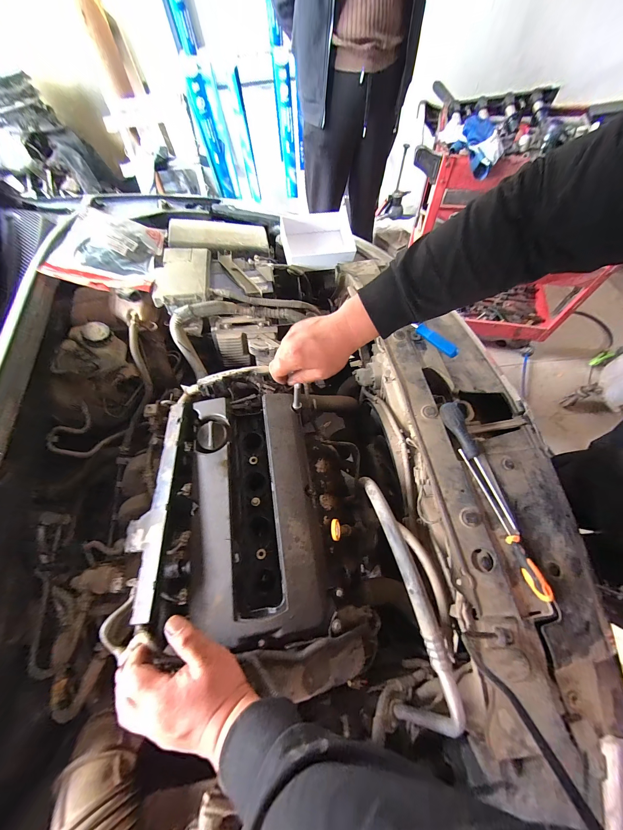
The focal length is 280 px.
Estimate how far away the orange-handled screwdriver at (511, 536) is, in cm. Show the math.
Edges: (473, 457), (548, 604)
True size across the line of sight ≈ 25.6 cm
Size in pixels = √((548 - 473)² + (604 - 457)²) = 165 px
Depth = focal length · true size / size in pixels = 280 · 25.6 / 165 = 43.4 cm
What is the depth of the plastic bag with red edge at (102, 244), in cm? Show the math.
Edges: (46, 258), (150, 290)
True size across the line of sight ≈ 25.3 cm
Size in pixels = √((150 - 46)² + (290 - 258)²) = 109 px
Depth = focal length · true size / size in pixels = 280 · 25.3 / 109 = 65.0 cm
